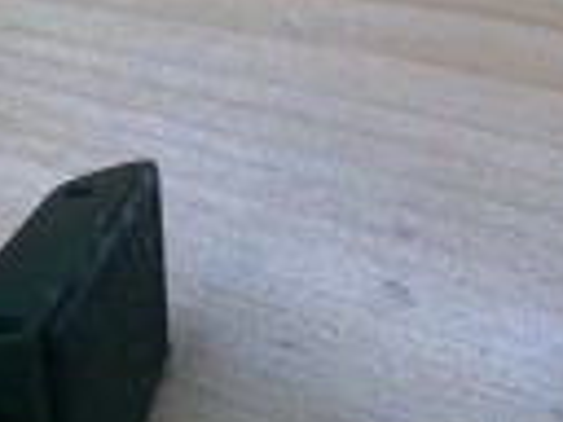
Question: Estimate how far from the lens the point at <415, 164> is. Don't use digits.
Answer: Twelve centimetres

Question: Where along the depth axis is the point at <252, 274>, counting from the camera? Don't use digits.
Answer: Eleven centimetres

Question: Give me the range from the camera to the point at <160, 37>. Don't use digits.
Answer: Thirteen centimetres

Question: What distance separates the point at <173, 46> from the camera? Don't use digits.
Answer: Thirteen centimetres

